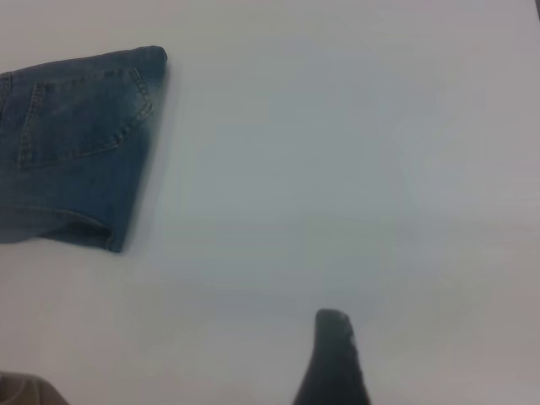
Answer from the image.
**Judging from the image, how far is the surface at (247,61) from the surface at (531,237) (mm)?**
roughly 348 mm

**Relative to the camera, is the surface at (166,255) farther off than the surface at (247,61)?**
nope

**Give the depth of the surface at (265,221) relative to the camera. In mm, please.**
roughly 475 mm

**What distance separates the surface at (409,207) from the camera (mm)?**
roughly 464 mm

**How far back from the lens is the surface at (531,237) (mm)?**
roughly 434 mm

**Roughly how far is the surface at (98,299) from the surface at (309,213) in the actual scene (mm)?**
roughly 203 mm

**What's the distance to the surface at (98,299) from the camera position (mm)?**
roughly 456 mm

